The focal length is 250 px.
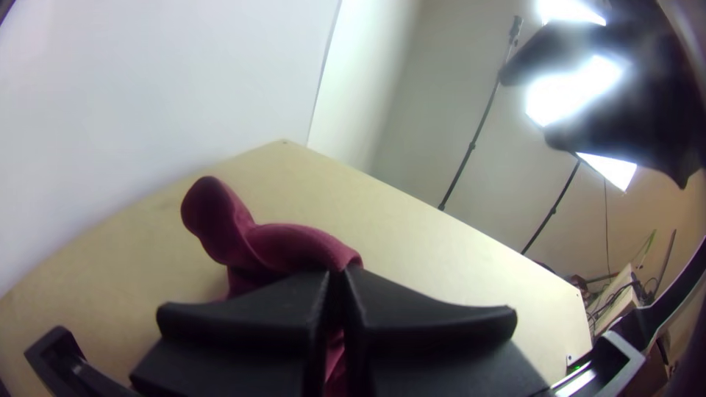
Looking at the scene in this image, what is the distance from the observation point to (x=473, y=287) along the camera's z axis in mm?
299

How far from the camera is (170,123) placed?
1.251 ft

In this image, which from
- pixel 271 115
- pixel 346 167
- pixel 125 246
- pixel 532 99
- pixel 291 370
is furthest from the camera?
pixel 532 99

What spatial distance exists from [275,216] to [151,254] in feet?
0.555

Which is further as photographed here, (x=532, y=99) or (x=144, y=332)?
(x=532, y=99)

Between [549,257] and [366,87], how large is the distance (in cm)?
182.3

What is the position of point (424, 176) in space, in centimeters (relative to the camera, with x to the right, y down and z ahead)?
(63.7, -19.0, 172.7)

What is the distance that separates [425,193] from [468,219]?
0.379m

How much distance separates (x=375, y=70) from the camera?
3.535ft

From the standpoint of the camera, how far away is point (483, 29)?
1.057 meters

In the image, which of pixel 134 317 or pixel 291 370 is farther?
pixel 134 317

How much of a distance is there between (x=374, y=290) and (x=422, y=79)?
166.4 cm

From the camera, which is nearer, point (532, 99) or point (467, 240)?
point (467, 240)

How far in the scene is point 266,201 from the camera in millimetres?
350

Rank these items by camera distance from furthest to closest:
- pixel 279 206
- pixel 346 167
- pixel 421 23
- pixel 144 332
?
pixel 421 23, pixel 346 167, pixel 279 206, pixel 144 332

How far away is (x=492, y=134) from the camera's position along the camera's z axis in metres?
1.323

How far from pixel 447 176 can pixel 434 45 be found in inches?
35.16

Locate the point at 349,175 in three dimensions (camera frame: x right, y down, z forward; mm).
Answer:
(27, -52, 466)

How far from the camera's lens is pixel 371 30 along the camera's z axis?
85.0cm

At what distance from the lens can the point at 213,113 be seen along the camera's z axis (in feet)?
1.536

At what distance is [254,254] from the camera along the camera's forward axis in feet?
0.324

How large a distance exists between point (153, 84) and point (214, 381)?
45.8cm

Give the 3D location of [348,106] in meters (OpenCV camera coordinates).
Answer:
(0.055, -0.413, 1.031)
